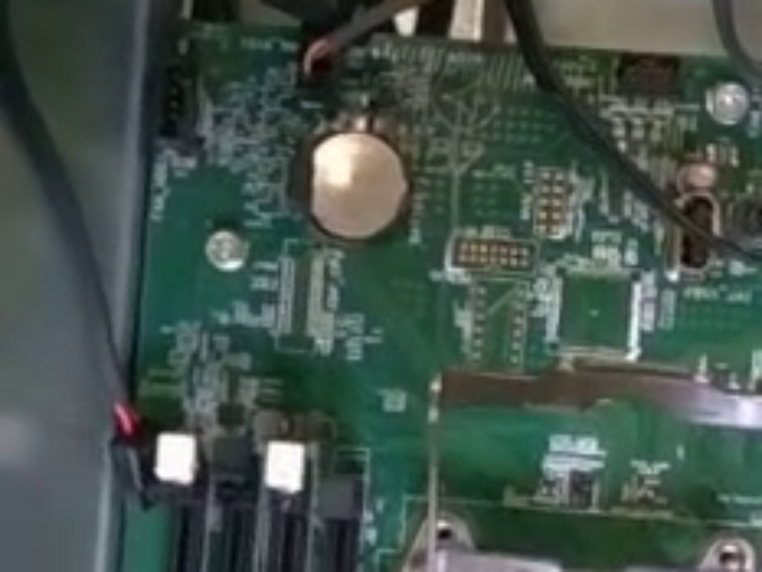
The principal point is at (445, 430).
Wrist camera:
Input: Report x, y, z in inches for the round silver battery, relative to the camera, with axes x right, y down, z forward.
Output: [-0.7, -1.9, 9.8]
